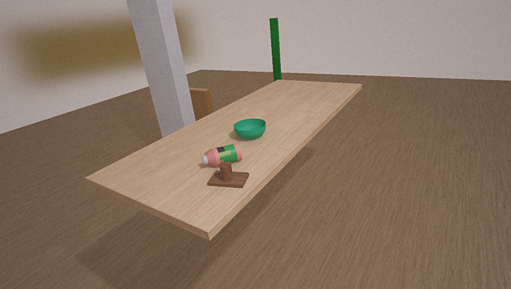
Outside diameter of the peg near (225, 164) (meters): 0.034
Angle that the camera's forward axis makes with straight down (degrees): 64
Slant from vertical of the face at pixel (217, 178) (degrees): 90
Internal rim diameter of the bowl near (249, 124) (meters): 0.124
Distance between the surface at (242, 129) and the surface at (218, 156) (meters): 0.278
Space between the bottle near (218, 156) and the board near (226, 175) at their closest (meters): 0.024
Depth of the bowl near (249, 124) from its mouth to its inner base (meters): 0.049
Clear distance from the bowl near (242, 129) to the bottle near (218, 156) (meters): 0.096
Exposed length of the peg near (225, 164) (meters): 0.049
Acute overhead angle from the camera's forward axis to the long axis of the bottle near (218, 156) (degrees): 73
